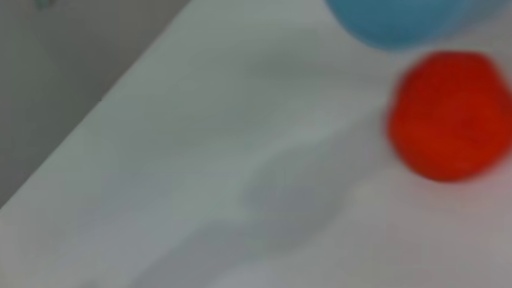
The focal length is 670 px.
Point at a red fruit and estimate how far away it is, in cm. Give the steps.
Position in the image: (455, 122)
Opposite edges: (398, 152), (504, 82)
Size in pixels = √((504 − 398)² + (152 − 82)²) = 127 px
Physical size ≈ 7.5 cm
Depth = focal length × physical size / size in pixels = 670 × 7.5 / 127 = 39.6 cm
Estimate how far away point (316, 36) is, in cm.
65.7
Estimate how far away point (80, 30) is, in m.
1.150
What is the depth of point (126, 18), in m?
1.045
